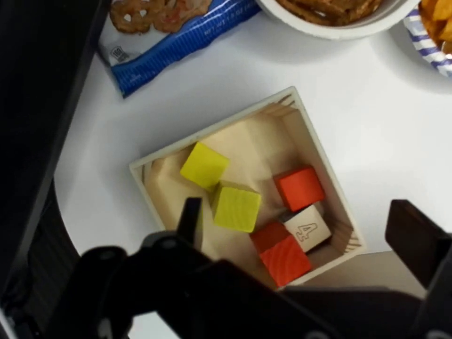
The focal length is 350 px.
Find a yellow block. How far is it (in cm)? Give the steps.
Position in the image: (237, 208)
Edges: (214, 203), (258, 214)
Size in the image = √((258 − 214)² + (214 − 203)²) = 45 px
Real size ≈ 3.2 cm
Distance from the camera = focal length × real size ÷ size in the image = 350 × 3.2 ÷ 45 = 24.9 cm
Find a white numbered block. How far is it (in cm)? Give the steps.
Position in the image: (308, 229)
Edges: (297, 212), (318, 244)
Size in the image = √((318 − 297)² + (244 − 212)²) = 38 px
Real size ≈ 3.1 cm
Distance from the camera = focal length × real size ÷ size in the image = 350 × 3.1 ÷ 38 = 28.6 cm
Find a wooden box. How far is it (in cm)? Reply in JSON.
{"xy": [213, 127], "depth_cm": 24.7}
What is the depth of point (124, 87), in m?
0.287
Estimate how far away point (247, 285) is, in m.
0.088
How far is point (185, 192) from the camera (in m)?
0.300
